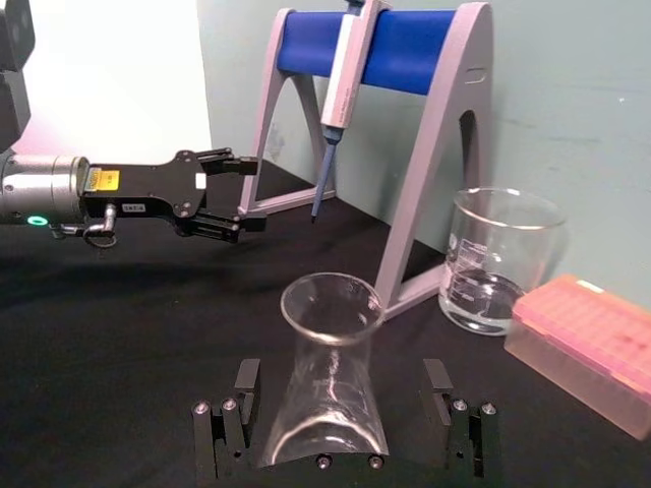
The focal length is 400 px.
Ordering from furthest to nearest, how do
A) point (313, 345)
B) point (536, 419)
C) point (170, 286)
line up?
point (170, 286)
point (536, 419)
point (313, 345)

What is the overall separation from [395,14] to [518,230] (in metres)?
0.226

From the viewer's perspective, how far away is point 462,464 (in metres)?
0.120

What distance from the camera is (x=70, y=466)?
0.253 m

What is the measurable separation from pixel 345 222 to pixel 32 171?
1.254 feet

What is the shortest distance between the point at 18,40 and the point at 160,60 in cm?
80.7

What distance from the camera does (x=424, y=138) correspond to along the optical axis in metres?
0.341

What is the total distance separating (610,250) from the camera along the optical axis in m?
0.355

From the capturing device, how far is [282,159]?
2.604 feet

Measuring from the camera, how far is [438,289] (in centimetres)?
42.9

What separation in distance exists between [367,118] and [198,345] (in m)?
0.385

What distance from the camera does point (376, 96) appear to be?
1.783ft

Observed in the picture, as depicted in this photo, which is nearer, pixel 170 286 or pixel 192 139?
pixel 170 286

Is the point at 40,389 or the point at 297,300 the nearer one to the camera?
the point at 297,300

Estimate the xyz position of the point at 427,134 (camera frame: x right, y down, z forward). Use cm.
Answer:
(8.8, -9.3, 33.8)

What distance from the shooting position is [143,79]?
3.117 feet

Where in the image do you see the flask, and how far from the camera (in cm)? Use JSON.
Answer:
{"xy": [331, 377], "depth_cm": 17.8}

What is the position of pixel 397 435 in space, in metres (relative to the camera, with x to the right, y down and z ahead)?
(0.053, 0.136, 0.283)
